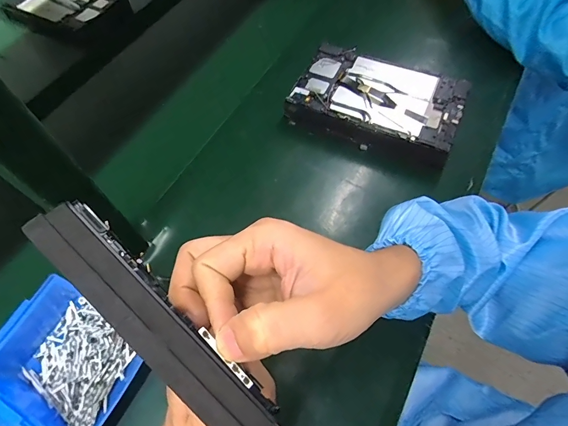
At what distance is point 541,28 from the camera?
1.730 feet

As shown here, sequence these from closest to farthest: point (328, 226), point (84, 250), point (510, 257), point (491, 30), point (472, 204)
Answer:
point (84, 250) → point (510, 257) → point (472, 204) → point (328, 226) → point (491, 30)

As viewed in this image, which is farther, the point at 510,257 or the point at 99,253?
the point at 510,257

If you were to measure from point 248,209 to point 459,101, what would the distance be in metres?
0.340

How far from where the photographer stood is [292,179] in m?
0.504

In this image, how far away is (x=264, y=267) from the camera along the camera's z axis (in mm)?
185

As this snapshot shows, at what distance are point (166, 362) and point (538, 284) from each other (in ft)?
0.960

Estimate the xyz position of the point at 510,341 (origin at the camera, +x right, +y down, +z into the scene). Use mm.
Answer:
(204, 117, 317)

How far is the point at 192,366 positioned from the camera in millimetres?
157

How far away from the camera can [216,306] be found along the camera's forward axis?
0.564 ft

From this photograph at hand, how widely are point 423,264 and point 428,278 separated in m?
0.014

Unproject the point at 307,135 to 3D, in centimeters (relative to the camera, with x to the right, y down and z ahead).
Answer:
(3.5, -12.4, 54.2)

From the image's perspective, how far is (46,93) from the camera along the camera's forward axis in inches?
22.10

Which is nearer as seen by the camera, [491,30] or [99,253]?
[99,253]

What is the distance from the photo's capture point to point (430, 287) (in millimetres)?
252

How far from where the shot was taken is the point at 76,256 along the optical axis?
0.152 m

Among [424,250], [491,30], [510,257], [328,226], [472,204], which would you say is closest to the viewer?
[424,250]

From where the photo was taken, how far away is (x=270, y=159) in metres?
0.513

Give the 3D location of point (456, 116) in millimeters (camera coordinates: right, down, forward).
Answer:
(240, -135, 487)

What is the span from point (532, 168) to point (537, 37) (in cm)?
36.7

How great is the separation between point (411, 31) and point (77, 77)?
64.3cm

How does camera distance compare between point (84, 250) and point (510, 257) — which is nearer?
point (84, 250)

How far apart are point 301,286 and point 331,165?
0.364 meters
